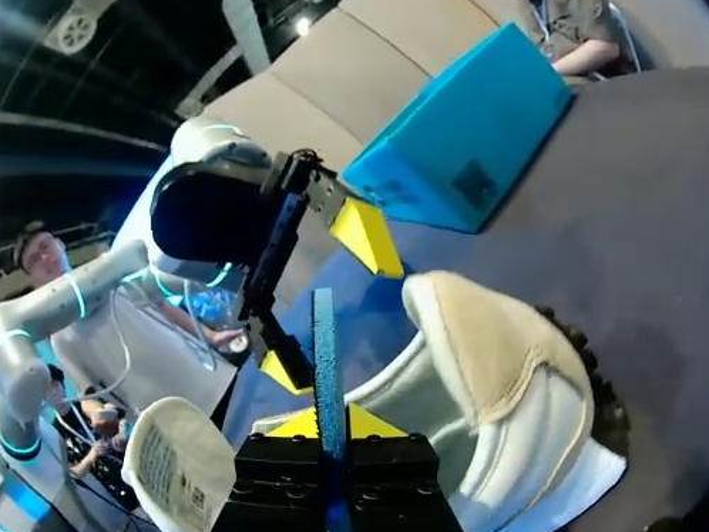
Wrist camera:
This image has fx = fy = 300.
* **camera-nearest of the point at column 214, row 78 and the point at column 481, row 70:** The point at column 481, row 70.
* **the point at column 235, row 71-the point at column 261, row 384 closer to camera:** The point at column 261, row 384.
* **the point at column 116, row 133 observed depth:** 349.0 centimetres.
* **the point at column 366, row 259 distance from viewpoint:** 13.3 centimetres.
